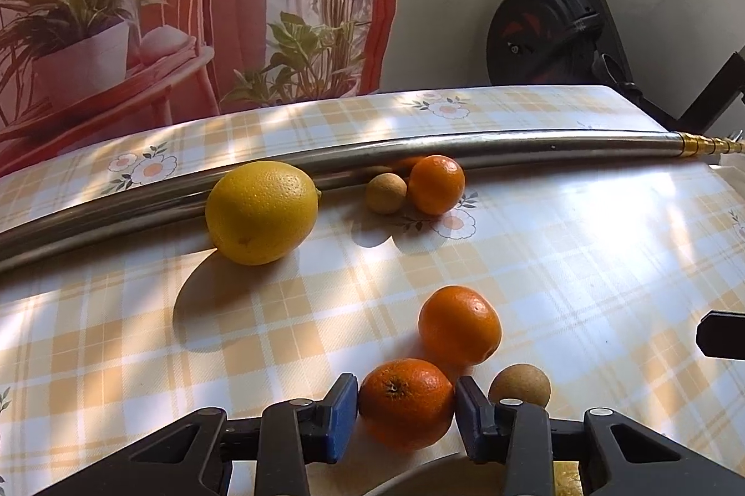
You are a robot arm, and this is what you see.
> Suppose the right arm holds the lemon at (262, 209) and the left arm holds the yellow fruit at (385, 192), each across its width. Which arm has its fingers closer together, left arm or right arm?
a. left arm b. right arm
a.
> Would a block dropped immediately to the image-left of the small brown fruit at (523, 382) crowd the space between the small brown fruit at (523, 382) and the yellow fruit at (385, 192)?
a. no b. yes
b.
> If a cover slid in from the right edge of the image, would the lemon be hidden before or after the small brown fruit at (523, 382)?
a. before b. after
b.
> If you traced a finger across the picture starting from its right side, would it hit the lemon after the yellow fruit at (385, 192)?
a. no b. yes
b.
